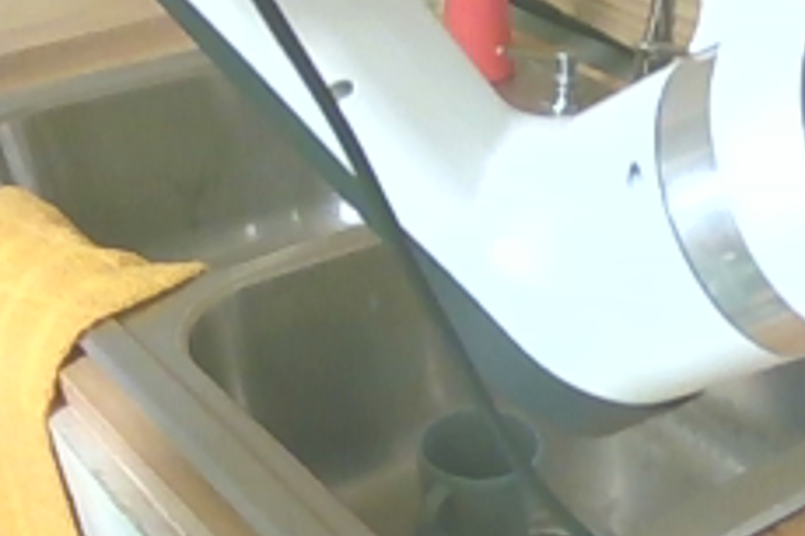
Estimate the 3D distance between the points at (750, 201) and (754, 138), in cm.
1.6
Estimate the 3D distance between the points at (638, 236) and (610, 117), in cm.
4.2
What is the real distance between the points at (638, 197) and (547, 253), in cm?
3.7
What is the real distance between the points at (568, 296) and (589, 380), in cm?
3.0
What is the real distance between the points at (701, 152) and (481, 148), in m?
0.082
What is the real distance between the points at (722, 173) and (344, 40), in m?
0.108
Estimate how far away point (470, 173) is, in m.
0.410
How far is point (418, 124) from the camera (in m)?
0.392
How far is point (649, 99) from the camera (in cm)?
38.8
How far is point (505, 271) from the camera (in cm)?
41.0
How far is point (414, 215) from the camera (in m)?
0.403
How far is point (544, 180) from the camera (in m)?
0.408
